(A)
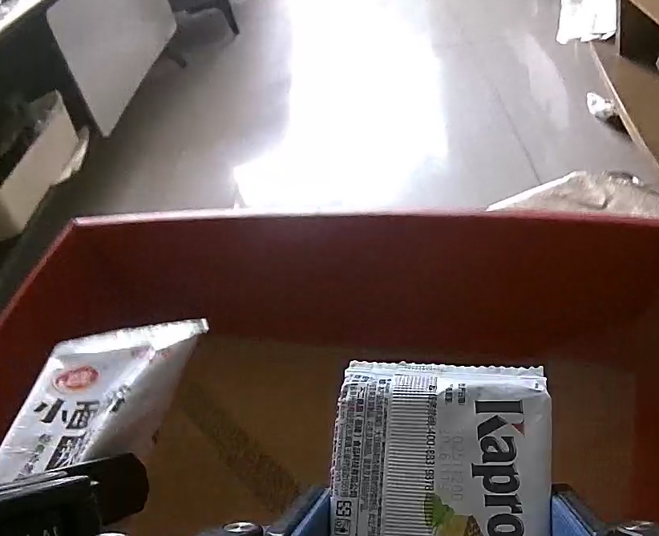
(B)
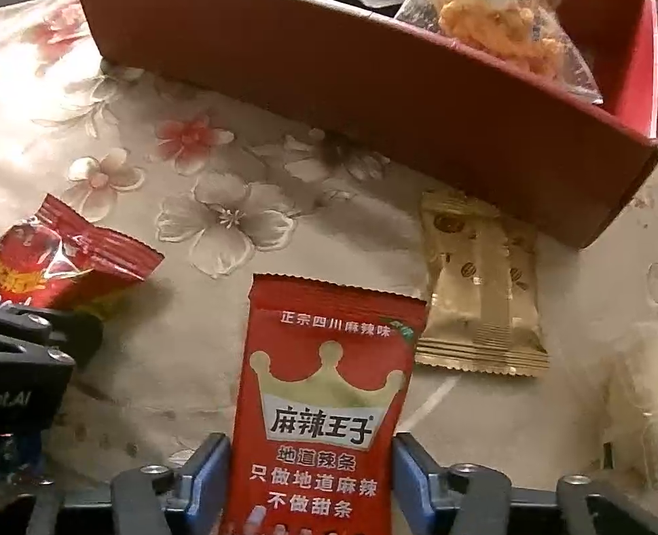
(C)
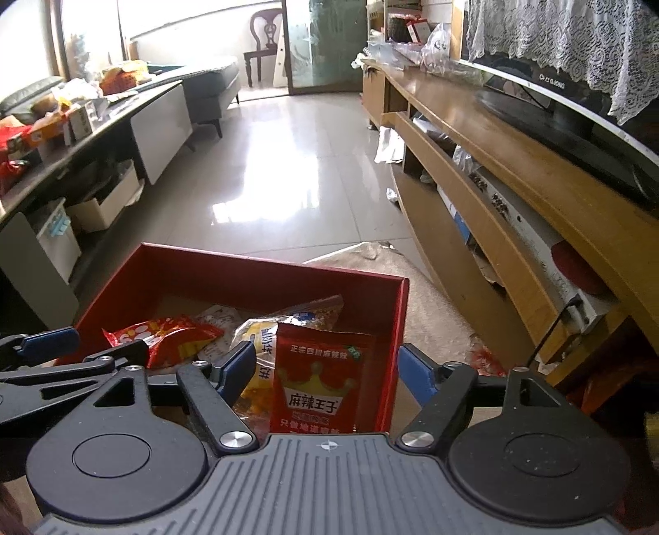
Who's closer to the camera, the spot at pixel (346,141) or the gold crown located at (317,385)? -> The gold crown located at (317,385).
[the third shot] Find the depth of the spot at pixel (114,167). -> Roughly 74.4 centimetres.
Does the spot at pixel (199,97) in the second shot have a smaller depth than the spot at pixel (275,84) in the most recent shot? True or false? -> True.
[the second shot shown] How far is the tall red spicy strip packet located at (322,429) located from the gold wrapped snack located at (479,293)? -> Roughly 8.4 centimetres.
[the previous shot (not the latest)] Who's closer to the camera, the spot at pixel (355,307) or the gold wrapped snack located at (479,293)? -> The spot at pixel (355,307).
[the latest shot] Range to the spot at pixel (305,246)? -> Roughly 80.5 centimetres.
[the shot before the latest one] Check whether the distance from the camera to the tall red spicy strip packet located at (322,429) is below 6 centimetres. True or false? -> False.
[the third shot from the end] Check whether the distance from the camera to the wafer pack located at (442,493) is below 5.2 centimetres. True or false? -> False.
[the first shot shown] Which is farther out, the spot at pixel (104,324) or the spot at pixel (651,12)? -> The spot at pixel (651,12).
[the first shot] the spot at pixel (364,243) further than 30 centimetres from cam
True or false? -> False.
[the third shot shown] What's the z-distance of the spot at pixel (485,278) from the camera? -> Roughly 52.9 centimetres.
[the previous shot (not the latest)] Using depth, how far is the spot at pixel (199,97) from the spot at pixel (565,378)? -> Roughly 20.9 centimetres.
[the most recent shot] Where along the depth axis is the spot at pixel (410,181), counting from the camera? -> Roughly 78.3 centimetres.
